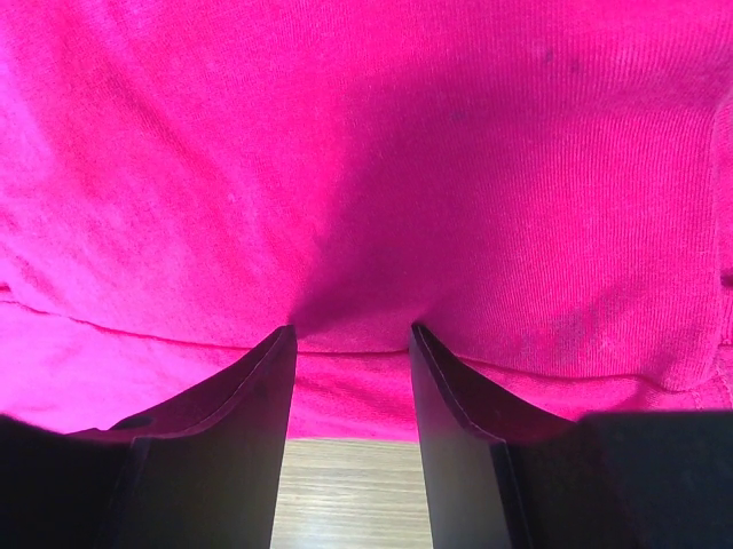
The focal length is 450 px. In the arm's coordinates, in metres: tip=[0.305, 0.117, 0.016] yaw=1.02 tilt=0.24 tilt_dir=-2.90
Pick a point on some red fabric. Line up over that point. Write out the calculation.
Red fabric: pixel (499, 172)
Where the gripper would land: (353, 327)
Gap right in the picture ≈ 0.038 m
Gap up in the picture ≈ 0.060 m
Picture right, in the arm's axes = (cos(yaw), sin(yaw)) = (cos(1.02), sin(1.02)) = (0.523, 0.852)
Picture up, in the arm's axes = (-sin(yaw), cos(yaw)) = (-0.852, 0.523)
Move = gap right · picture right + gap up · picture up = 0.038 · (0.523, 0.852) + 0.060 · (-0.852, 0.523) = (-0.031, 0.064) m
Target = tip + move = (0.305, 0.117) + (-0.031, 0.064) = (0.274, 0.181) m
Distance to move = √((-0.031)² + 0.064²) = 0.071 m
Lined up before the move (within 0.02 m)? 0.071 ≥ 0.02, so no
